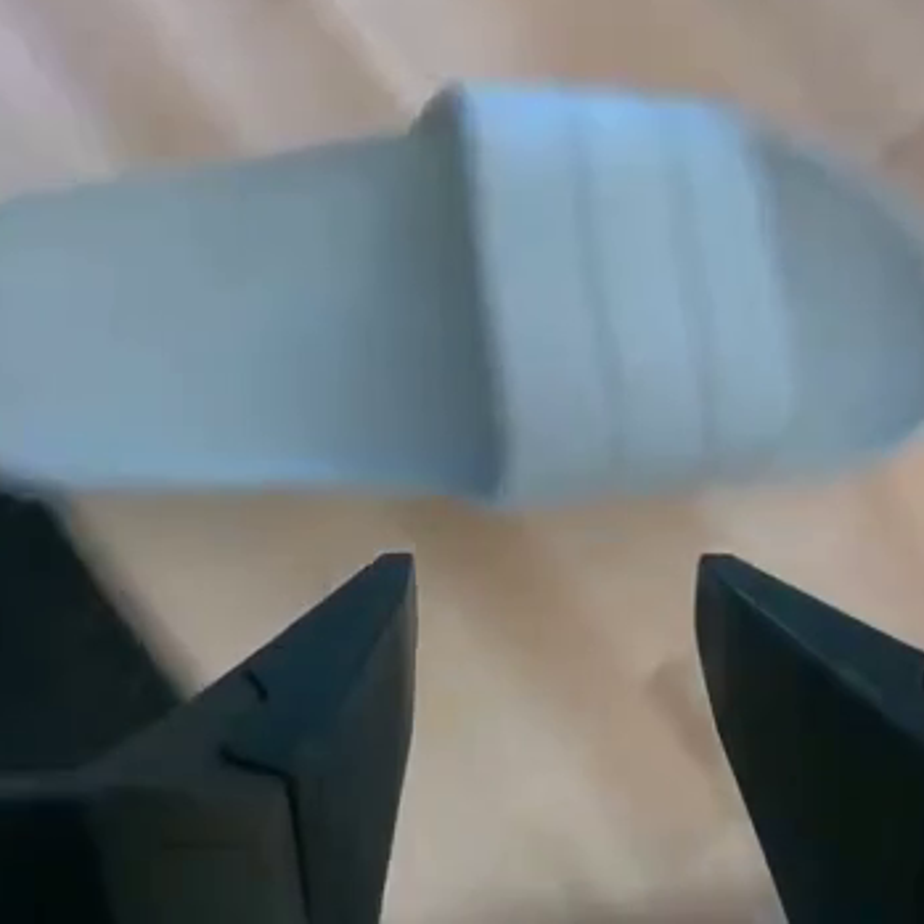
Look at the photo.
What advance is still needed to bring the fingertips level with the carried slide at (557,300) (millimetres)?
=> 83
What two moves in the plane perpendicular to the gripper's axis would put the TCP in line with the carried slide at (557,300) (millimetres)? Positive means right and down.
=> (1, -22)
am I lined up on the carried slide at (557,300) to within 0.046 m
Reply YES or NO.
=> YES
